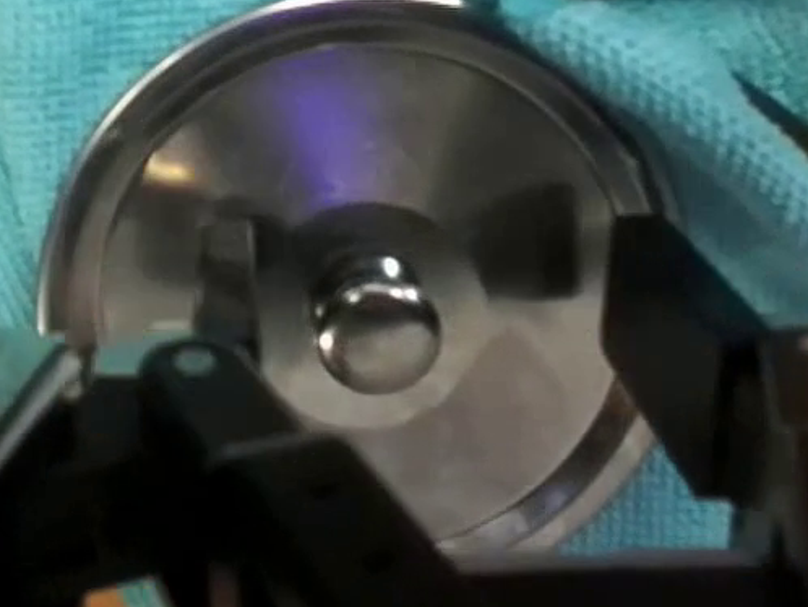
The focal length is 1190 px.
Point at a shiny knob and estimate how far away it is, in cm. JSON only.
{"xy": [380, 331], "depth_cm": 17.5}
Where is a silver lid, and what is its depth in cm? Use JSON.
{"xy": [489, 461], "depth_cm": 18.9}
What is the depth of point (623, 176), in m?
0.175
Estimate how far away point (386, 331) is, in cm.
17.5
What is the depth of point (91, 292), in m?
0.180
